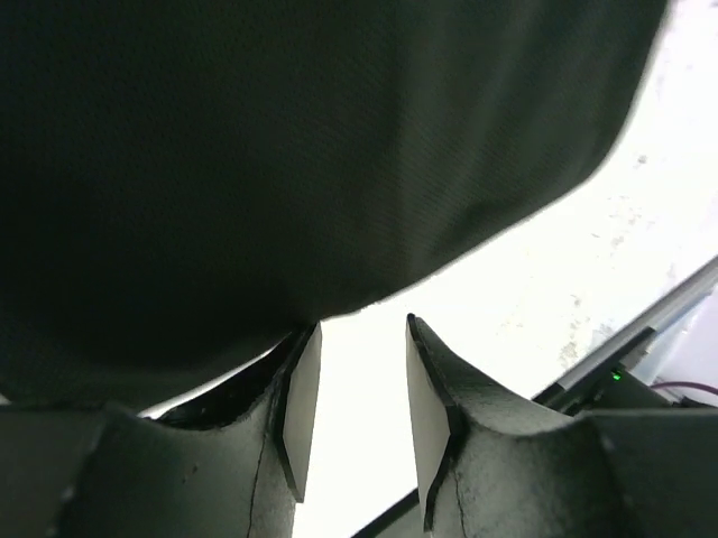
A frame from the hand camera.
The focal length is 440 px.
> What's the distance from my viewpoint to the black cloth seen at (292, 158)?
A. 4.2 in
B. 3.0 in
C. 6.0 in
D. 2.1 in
A
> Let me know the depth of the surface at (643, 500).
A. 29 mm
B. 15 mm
A
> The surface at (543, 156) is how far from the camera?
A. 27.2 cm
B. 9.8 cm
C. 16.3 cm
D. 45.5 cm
C
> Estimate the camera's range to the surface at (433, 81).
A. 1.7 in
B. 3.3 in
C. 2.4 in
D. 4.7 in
D
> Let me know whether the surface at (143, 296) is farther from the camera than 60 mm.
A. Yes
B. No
A
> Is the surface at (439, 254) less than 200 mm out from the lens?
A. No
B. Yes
B
